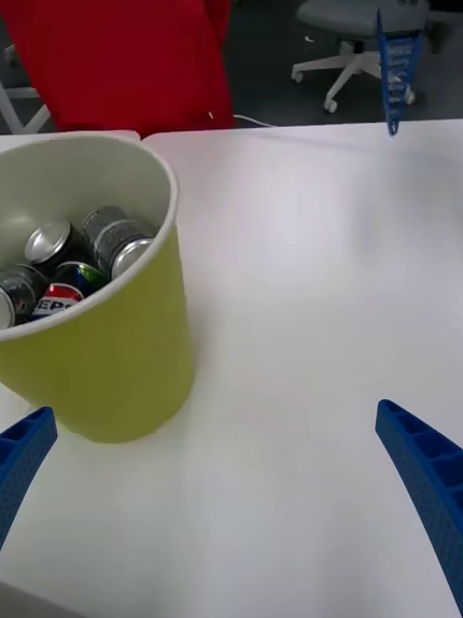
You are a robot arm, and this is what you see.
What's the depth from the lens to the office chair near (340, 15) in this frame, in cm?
From the viewpoint of this photo, the office chair near (340, 15) is 193.6 centimeters away.
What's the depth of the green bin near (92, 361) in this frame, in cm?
From the viewpoint of this photo, the green bin near (92, 361) is 27.2 centimeters away.
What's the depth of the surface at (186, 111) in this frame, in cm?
From the viewpoint of this photo, the surface at (186, 111) is 77.2 centimeters away.
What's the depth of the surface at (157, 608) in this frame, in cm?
From the viewpoint of this photo, the surface at (157, 608) is 33.1 centimeters away.
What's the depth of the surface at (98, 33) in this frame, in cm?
From the viewpoint of this photo, the surface at (98, 33) is 66.3 centimeters away.
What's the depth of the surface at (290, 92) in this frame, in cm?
From the viewpoint of this photo, the surface at (290, 92) is 237.6 centimeters away.
